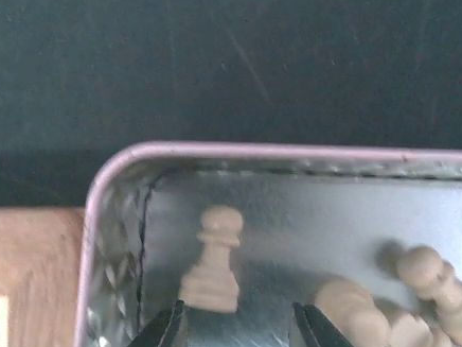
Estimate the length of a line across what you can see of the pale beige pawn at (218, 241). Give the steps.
Physical span ≈ 2.8 cm
Edges: (206, 308), (226, 206)
Apparent span = sqrt((226 - 206)^2 + (308 - 206)^2) = 104 px
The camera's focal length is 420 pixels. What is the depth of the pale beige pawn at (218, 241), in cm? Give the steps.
Distance from the camera = focal length * physical span / apparent span = 420 * 2.8 / 104 = 11.3 cm
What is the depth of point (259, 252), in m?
0.12
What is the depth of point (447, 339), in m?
0.11
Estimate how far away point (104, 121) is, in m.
0.13
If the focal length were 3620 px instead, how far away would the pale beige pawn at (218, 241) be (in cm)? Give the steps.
Distance from the camera = focal length * physical span / apparent span = 3620 * 2.8 / 104 = 97.5 cm
